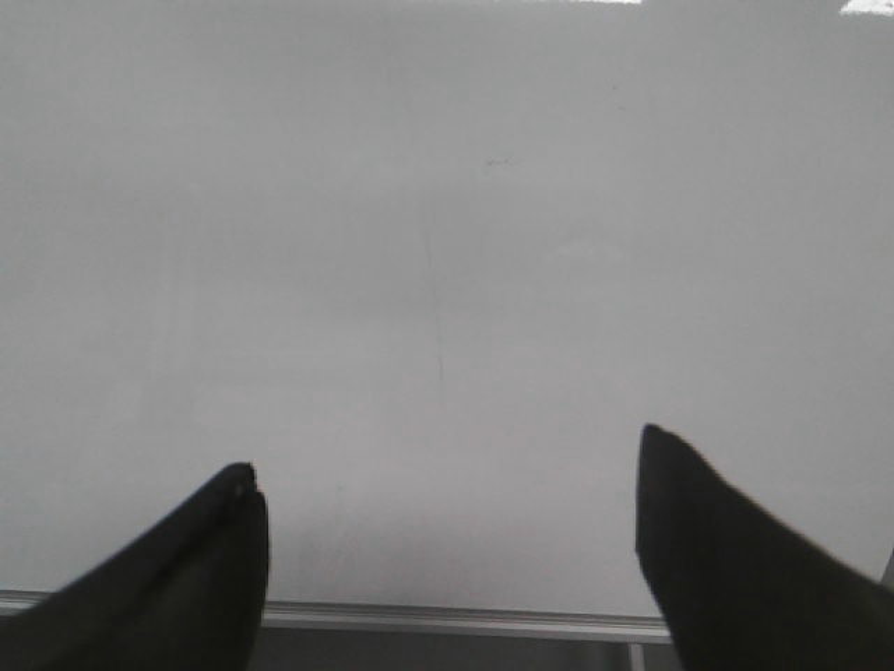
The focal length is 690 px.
To center on the board at column 418, row 208, the arm must translate left.
Judging by the wrist camera, the tool tip reaches alignment with the board at column 418, row 208 by moving up.
The approach depth from the fingertips to the board at column 418, row 208 is about 19.0 centimetres.
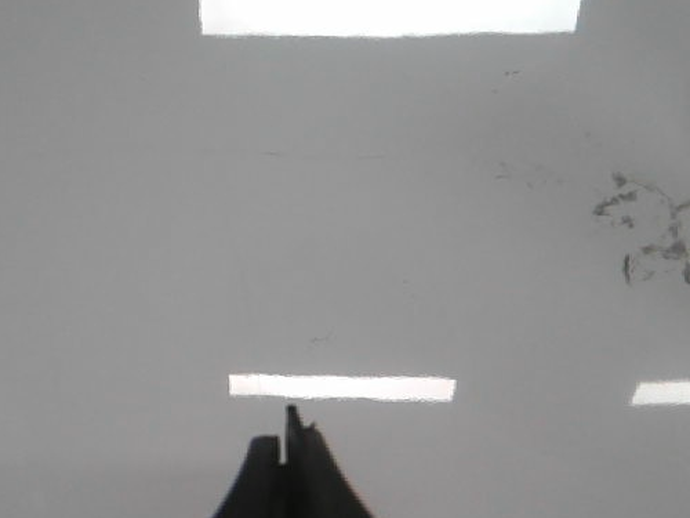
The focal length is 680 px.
To center on the bare whiteboard at column 47, row 231, the arm must translate left.
The approach depth from the fingertips to the bare whiteboard at column 47, row 231 is about 24.3 centimetres.
